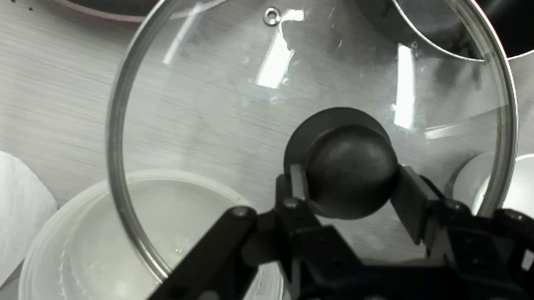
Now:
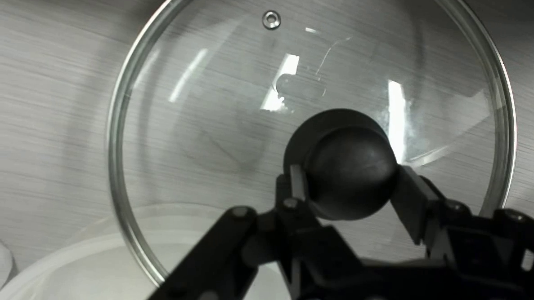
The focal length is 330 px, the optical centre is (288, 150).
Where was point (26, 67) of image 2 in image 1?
[93, 77]
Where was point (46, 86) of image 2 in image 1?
[103, 89]
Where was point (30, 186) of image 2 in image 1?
[82, 155]
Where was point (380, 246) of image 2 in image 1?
hidden
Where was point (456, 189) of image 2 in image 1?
hidden
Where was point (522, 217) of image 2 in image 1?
on the gripper
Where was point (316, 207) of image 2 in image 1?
on the gripper
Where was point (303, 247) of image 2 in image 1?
on the gripper
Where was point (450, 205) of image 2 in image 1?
on the gripper
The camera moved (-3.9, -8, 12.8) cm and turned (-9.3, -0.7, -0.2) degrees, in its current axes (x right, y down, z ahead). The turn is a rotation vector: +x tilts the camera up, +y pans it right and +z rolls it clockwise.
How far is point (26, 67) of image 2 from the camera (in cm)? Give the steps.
In image 1: (93, 77)
Lens distortion: small
Corrected for the turn = (93, 77) rotated by (9.3, 0.7, 0.2) degrees = (89, 18)
Disparity in x = 89 − 26 = 63 px
Pixels from centre = 89 − 288 = -199 px
Depth = (focal length × move right − pixels from centre × move ahead) / disparity = (330 × (-3.9) − (-199) × 12.8) / 63 = (-1287 − (-2547.2)) / 63 = 1260.2 / 63 = 20.0 cm
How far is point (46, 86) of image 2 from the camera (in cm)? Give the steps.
In image 1: (103, 89)
Lens distortion: small
Corrected for the turn = (103, 89) rotated by (9.3, 0.7, 0.2) degrees = (100, 31)
Disparity in y = 31 − 86 = -55 px
Pixels from centre = 31 − 150 = -119 px
Depth = (focal length × move down − pixels from centre × move ahead) / disparity = (330 × (-8) − (-119) × 12.8) / (-55) = (-2640 − (-1523.2)) / (-55) = -1116.8 / (-55) = 20.3 cm
